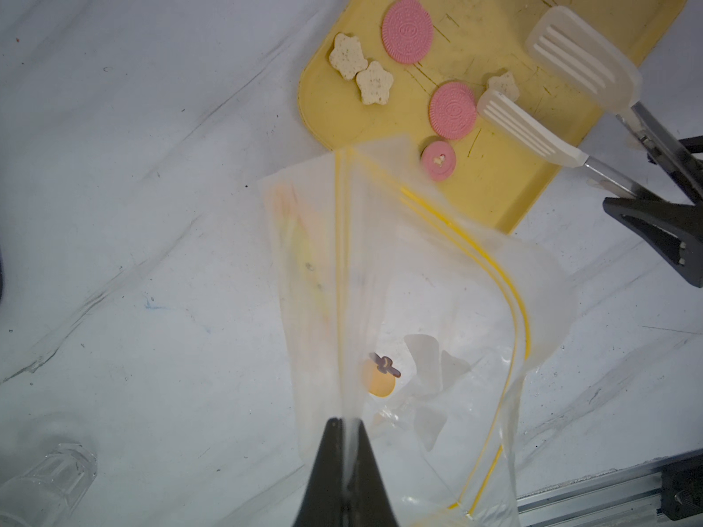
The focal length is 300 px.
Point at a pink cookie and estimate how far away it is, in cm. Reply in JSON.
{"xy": [408, 26], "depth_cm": 23.5}
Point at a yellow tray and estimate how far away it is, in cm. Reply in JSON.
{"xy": [499, 180], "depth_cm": 27.0}
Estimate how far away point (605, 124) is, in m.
0.275
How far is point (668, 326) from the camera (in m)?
0.323
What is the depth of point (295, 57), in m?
0.232
